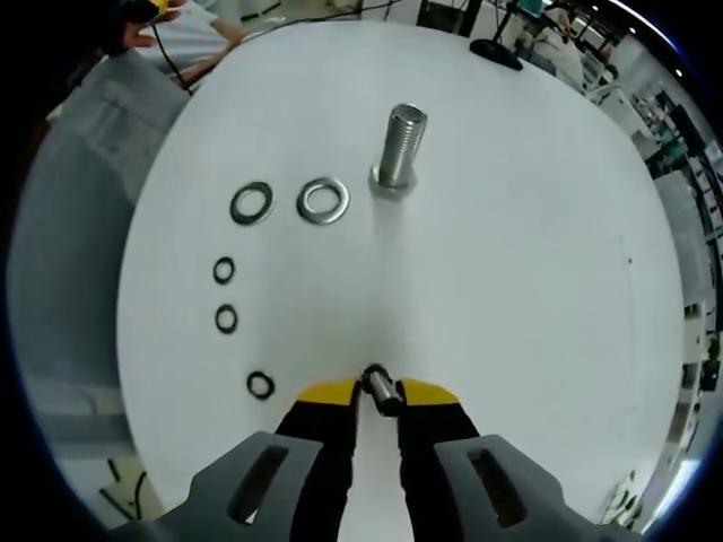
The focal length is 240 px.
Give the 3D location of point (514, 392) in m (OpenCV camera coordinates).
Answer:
(0.103, 0.084, 0.135)

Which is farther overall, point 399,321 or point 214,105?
point 214,105

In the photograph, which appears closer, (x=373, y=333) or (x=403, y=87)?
(x=373, y=333)

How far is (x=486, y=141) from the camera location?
18.0cm

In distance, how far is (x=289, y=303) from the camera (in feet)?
0.45

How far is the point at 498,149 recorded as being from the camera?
0.18 m

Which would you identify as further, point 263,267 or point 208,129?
point 208,129

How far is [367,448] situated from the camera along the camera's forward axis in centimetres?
12.1

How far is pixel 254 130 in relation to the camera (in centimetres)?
16.5

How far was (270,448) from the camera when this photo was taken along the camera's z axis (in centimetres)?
5.3

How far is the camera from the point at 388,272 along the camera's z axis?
0.15 metres

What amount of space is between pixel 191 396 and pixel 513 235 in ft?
0.87

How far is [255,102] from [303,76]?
0.203 feet

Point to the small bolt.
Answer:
(382, 392)

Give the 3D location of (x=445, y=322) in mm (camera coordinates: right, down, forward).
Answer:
(47, 29, 142)

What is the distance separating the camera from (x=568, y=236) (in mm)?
167

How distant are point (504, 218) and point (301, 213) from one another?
150mm

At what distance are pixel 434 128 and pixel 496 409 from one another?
230 mm
